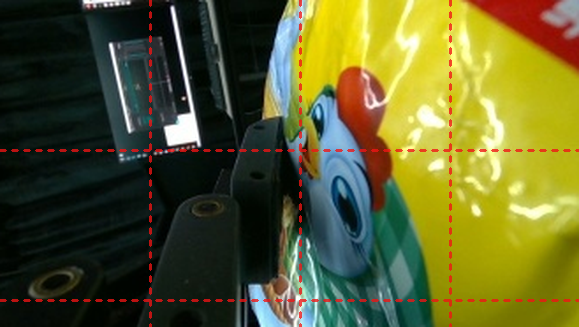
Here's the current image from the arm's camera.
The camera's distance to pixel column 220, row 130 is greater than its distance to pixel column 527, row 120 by 78.8 inches.
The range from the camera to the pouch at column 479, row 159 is 2.0 inches.
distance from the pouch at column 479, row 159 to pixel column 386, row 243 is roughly 1.0 inches
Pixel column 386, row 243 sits 2.7 inches from the camera.
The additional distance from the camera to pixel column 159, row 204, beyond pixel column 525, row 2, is 80.9 inches.
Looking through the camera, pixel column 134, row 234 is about 83.8 inches away.
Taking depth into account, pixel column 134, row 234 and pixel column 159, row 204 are 8.6 inches apart.
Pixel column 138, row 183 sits 81.3 inches from the camera.
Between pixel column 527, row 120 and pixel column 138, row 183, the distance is 86.0 inches.
